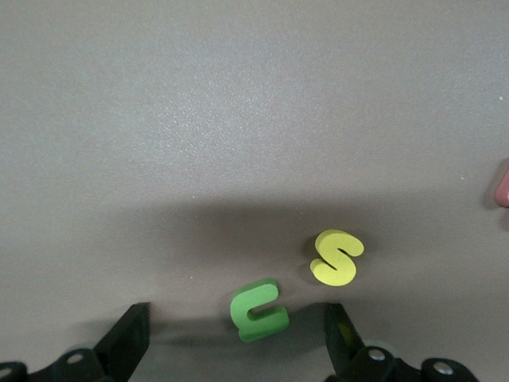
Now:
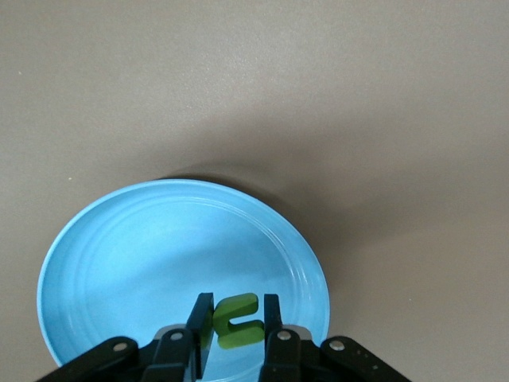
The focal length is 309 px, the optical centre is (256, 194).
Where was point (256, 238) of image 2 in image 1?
out of view
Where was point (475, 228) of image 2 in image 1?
[36, 262]
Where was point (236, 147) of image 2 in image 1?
out of view
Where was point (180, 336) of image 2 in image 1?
on the gripper
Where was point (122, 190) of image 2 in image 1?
out of view
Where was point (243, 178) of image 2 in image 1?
out of view
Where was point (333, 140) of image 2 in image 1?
out of view
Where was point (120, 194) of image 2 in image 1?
out of view
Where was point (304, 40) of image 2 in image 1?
out of view
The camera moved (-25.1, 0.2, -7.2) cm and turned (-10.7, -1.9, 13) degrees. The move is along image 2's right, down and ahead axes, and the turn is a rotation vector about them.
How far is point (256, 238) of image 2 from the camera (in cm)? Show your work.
In image 1: out of view, so can't triangulate
Depth by eye: about 21.2 cm
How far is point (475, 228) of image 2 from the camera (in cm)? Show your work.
In image 1: (36, 262)
Lens distortion: small
With the camera's turn undone = (36, 262) rotated by (10.7, 1.9, -13) degrees = (72, 246)
Shift in x = 72 - 475 = -403 px
Pixels from centre = 72 - 256 = -184 px
Depth = (focal length * move right - pixels from centre * move ahead) / shift = (309 * (-25.1) - (-184) * (-7.2)) / (-403) = (-7755.9 - 1324.8) / (-403) = -9080.7 / (-403) = 22.5 cm
